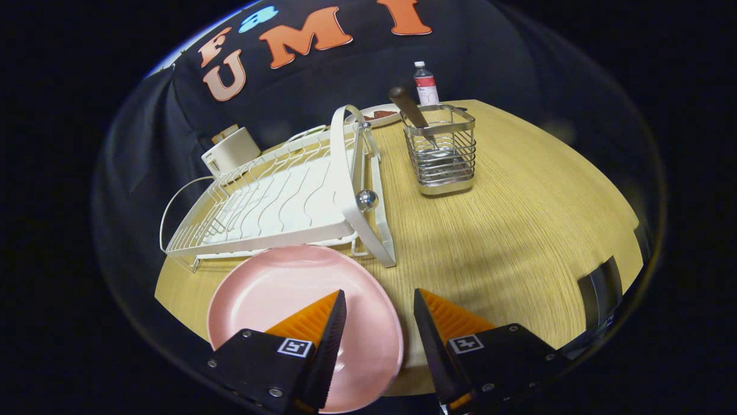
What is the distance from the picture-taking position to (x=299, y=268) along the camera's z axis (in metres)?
0.20

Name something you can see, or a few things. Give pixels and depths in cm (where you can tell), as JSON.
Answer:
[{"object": "pale wooden table", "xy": [526, 229], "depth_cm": 15.4}, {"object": "steel wire basket", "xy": [444, 153]}, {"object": "dark-handled spoon", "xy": [410, 111]}, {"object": "round pink plate", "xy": [275, 297], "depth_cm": 18.1}]

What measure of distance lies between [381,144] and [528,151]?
28.9 centimetres

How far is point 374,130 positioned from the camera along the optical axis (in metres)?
0.47

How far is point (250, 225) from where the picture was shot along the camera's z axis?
30.6 cm

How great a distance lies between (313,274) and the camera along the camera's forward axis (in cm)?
19.1

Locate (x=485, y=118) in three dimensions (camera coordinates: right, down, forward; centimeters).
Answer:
(28.7, -25.8, 37.6)

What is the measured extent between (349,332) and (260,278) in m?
0.14

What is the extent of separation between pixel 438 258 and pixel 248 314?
0.754ft

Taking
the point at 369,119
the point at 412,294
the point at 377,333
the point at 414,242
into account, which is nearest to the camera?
the point at 377,333

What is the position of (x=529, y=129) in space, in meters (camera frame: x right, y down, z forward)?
(0.346, -0.200, 0.284)

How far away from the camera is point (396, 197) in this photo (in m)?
0.25

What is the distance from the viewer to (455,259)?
6.44 inches

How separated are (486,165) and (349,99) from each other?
2.053 ft

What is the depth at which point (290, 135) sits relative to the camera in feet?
2.53

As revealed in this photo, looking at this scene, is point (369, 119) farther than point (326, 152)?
Yes

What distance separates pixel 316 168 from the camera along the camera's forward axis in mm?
361

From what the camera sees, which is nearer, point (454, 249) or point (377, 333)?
point (377, 333)
